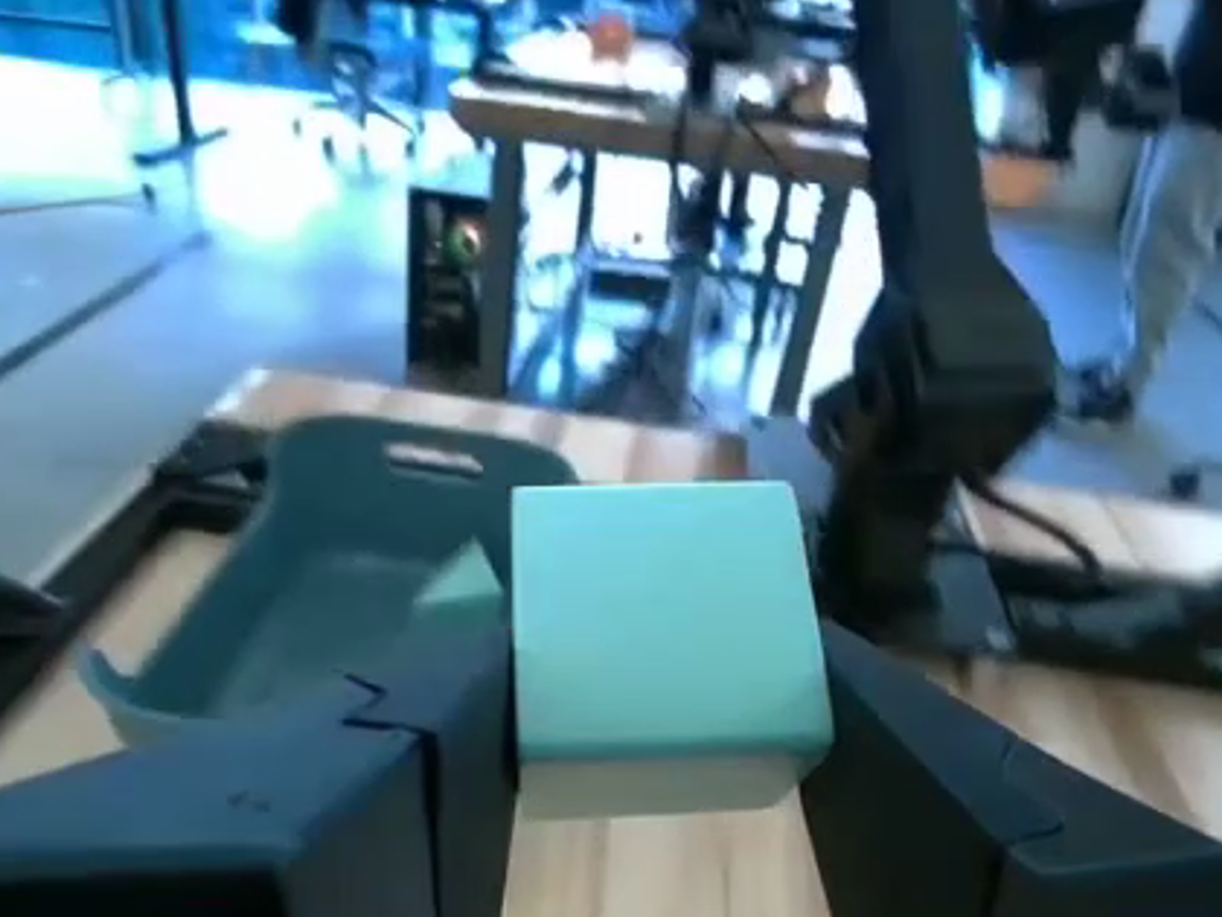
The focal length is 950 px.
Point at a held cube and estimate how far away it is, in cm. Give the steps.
Pixel: (667, 621)
Opposite edges: (513, 654), (821, 643)
Size in the image = √((821 - 513)² + (654 - 643)²) = 308 px
True size ≈ 3.1 cm
Distance from the camera = focal length × true size / size in the image = 950 × 3.1 / 308 = 9.6 cm
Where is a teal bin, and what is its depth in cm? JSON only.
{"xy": [336, 569], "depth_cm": 46.0}
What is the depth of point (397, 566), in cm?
46.5
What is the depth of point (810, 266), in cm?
165.2
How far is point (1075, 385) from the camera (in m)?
2.705
